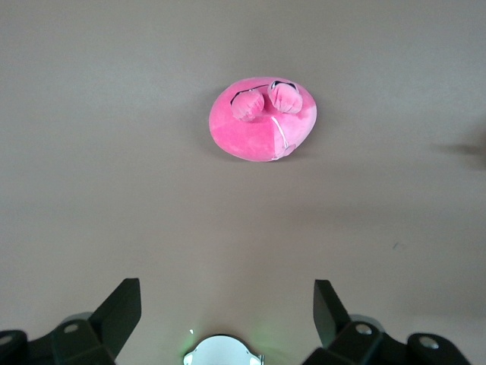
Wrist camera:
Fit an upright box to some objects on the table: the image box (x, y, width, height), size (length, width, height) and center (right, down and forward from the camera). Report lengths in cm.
- pink plush toy: [209, 77, 108, 84], [16.9, 13.8, 19.1], [3.0, -10.5, 51.5] cm

